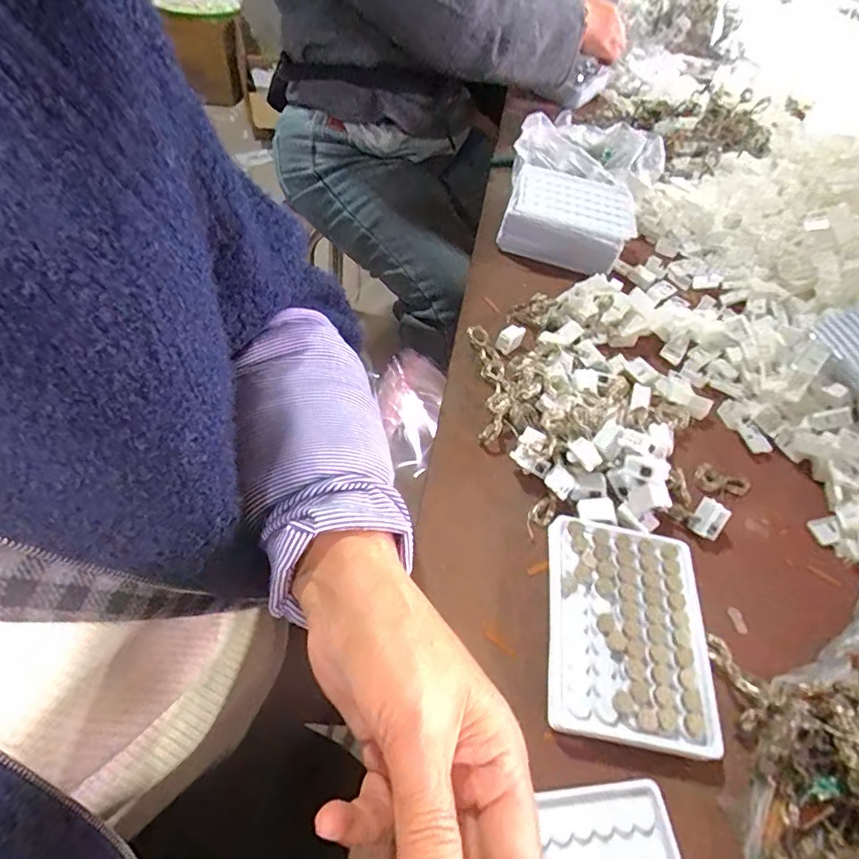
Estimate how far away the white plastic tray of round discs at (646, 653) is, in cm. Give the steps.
Edge pixels: (635, 531), (635, 747)
Actual span ≈ 13.7 cm
Span in pixels = 747 - 531 = 216 px
Focal length ≈ 510 px
Distance = focal length × actual span / span in pixels = 510 × 13.7 / 216 = 32.3 cm
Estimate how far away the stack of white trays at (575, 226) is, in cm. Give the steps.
Edge pixels: (508, 201), (635, 236)
Actual span ≈ 15.3 cm
Span in pixels = √((635 - 508)² + (236 - 201)²) = 132 px
Distance = focal length × actual span / span in pixels = 510 × 15.3 / 132 = 59.1 cm
